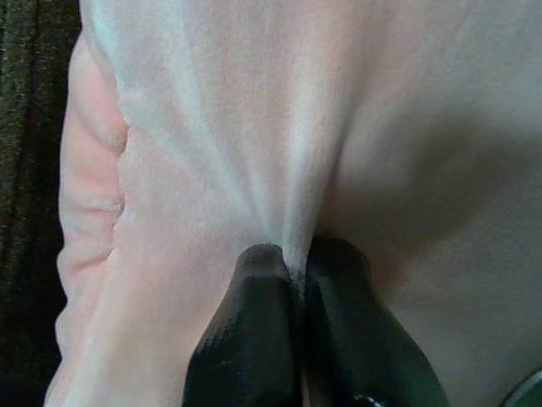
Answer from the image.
Q: Please report the distance between the lens and the spot at pixel (183,193). I need it in centimetres.
A: 10.3cm
Q: what is distance of the spot at pixel (169,18) to the camera
I need it in centimetres.
A: 8.4cm
Q: From the camera, how far is the spot at pixel (57,261) in centimetres?
A: 13.9cm
Q: The spot at pixel (114,170) is how far from the camera in centimetres?
A: 11.4cm
Q: Which of the spot at pixel (165,355) and the spot at pixel (340,330) is the camera farther from?
A: the spot at pixel (165,355)
